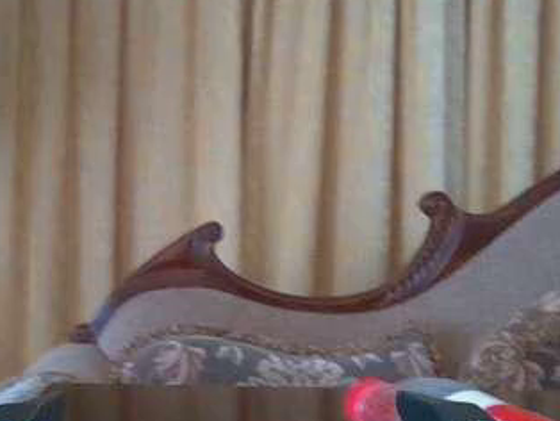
Prompt: If I'm looking through this camera, how far away is the surface at (x=13, y=204)?
a. 222 centimetres
b. 318 centimetres
c. 651 centimetres
d. 455 centimetres
Response: a

Prompt: How far from the camera would you say the surface at (x=471, y=304) is?
a. 173 centimetres
b. 88 centimetres
Response: a

Prompt: Please tell me the depth of the surface at (x=243, y=168) as seen from the camera.
a. 226 centimetres
b. 463 centimetres
Response: a

Prompt: Determine the distance from the surface at (x=282, y=172) to the surface at (x=471, y=304).
a. 55 centimetres
b. 80 centimetres
c. 26 centimetres
d. 38 centimetres
Response: b

Prompt: Does the surface at (x=2, y=115) sit beyond the 500 centimetres mark from the camera?
a. Yes
b. No
Response: b

Prompt: How much distance separates the camera from the surface at (x=16, y=100)?
a. 221 centimetres
b. 886 centimetres
c. 1773 centimetres
d. 442 centimetres
Response: a

